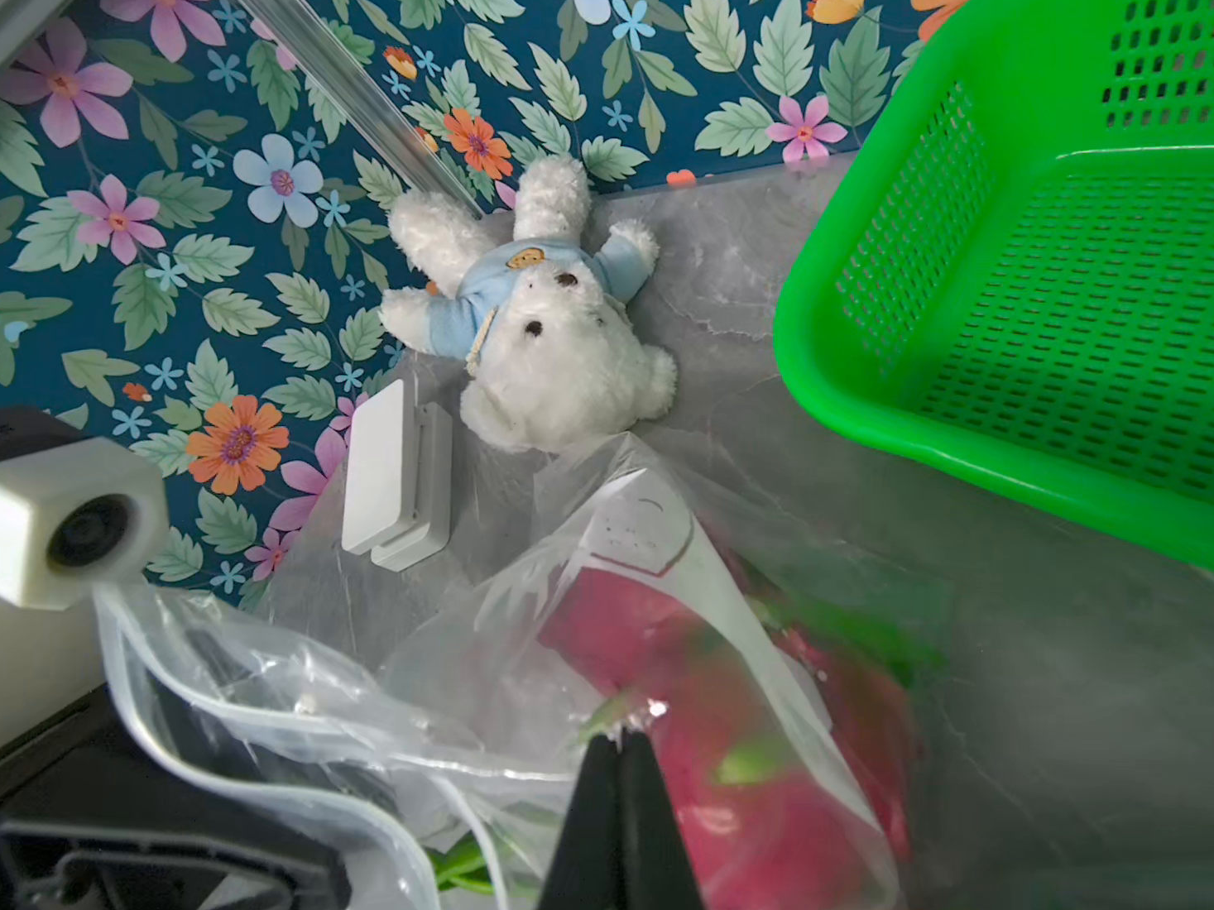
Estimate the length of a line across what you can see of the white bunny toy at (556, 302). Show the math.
Physical span ≈ 19.9 cm
Opposite edges: (403, 342), (647, 279)
Span in pixels = √((647 − 403)² + (342 − 279)²) = 252 px
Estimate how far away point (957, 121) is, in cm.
29.4
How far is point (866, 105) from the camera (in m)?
0.39
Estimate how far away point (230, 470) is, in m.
0.62
